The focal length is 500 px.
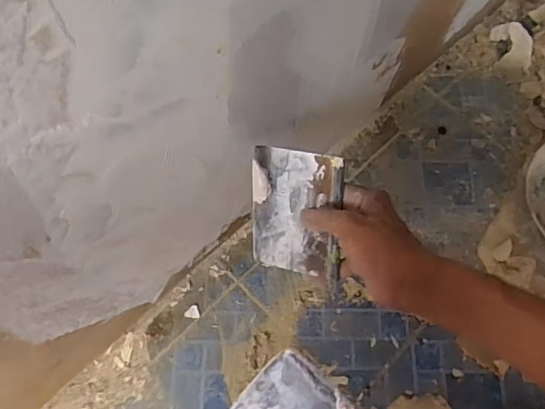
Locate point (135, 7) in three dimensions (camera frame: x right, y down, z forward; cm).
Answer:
(-7.1, -10.2, 26.8)

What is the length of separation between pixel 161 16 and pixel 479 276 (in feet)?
0.840

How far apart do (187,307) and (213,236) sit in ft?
0.308

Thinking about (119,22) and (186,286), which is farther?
(186,286)

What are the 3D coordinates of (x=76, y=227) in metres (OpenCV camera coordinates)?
(-0.141, 0.017, 0.373)

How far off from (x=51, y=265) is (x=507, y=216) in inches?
21.77

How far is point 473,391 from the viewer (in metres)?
0.578

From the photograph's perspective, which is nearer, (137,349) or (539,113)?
(137,349)

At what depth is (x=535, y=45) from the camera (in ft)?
2.514

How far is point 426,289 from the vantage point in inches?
14.02

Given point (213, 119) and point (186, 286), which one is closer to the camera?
point (213, 119)

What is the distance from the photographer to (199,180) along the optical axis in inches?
18.32

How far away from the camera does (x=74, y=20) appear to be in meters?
0.248

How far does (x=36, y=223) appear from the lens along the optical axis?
0.338 meters

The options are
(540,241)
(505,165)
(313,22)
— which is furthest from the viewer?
(505,165)

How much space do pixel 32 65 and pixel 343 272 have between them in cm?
30.7

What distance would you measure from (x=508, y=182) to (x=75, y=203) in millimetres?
568

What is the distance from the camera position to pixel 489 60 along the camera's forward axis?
0.764m

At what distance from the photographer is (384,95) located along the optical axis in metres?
0.696

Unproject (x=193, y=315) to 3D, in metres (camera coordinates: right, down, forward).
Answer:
(-0.095, 0.136, 0.616)

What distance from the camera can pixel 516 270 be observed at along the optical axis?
61.6 cm

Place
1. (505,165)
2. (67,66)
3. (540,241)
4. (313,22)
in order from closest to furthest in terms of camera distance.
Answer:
(67,66)
(313,22)
(540,241)
(505,165)

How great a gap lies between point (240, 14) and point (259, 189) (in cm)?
17.1
